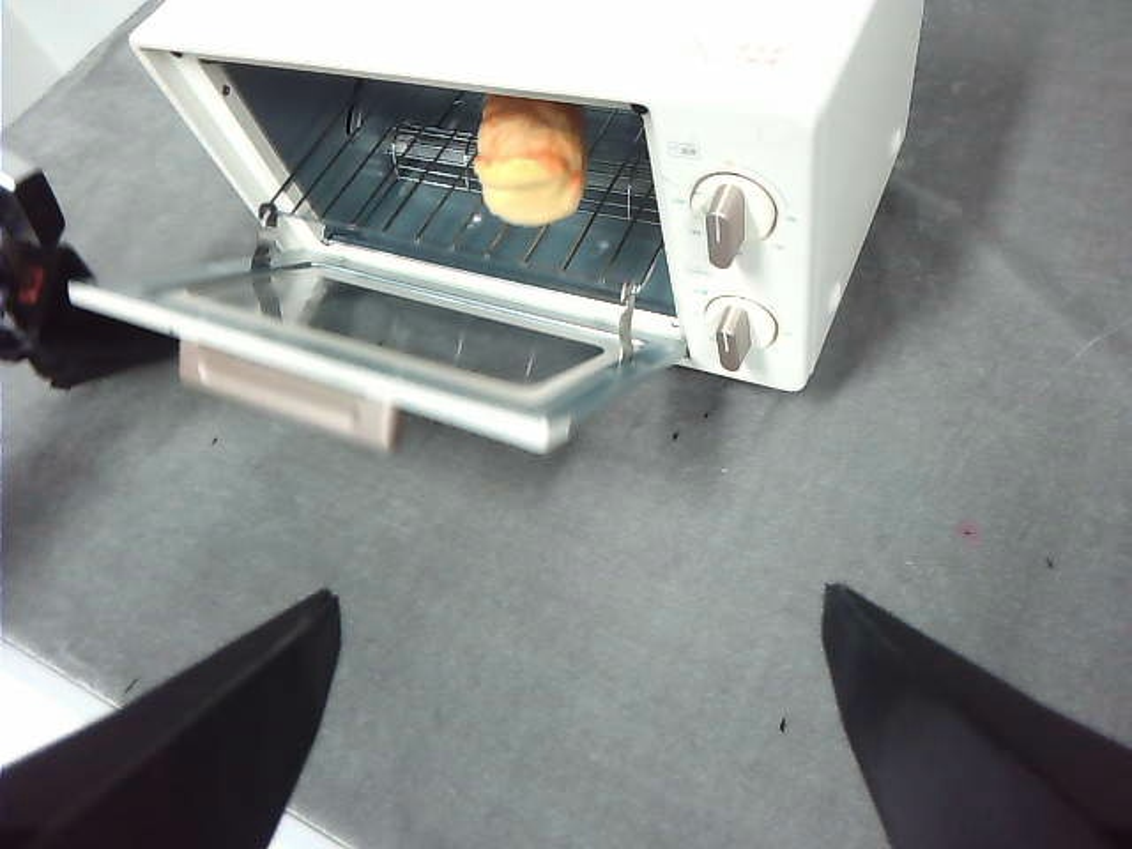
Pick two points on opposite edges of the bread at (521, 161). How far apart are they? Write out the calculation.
Physical span: about 5.3 cm
Endpoints: (477, 157), (584, 168)
Span in the image = sqrt((584 - 477)^2 + (168 - 157)^2) = 108 px
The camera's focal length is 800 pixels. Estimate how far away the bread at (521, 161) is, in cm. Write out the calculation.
Distance from the camera = focal length * physical span / span in the image = 800 * 5.3 / 108 = 39.3 cm
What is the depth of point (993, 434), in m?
0.417
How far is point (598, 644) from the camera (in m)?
0.403
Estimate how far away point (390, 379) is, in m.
0.362
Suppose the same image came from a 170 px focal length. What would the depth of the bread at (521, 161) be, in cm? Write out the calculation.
Distance from the camera = focal length * physical span / span in the image = 170 * 5.3 / 108 = 8.3 cm
